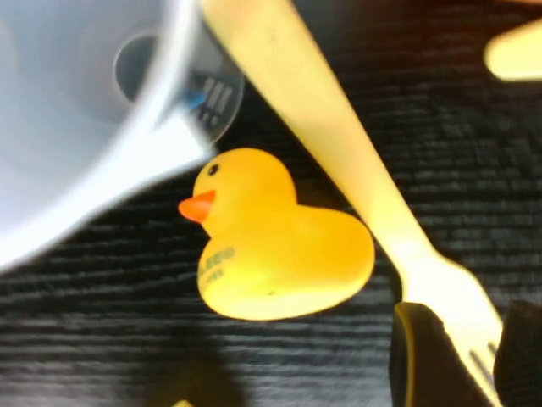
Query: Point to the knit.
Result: This photo doesn't show any knit.
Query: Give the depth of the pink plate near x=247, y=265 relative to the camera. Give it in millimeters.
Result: This image doesn't seem to have a pink plate in it.
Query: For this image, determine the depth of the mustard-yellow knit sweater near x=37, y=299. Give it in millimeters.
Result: I don't see a mustard-yellow knit sweater.
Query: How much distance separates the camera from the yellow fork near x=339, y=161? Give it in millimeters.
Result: The distance from the camera to the yellow fork near x=339, y=161 is 159 millimetres.
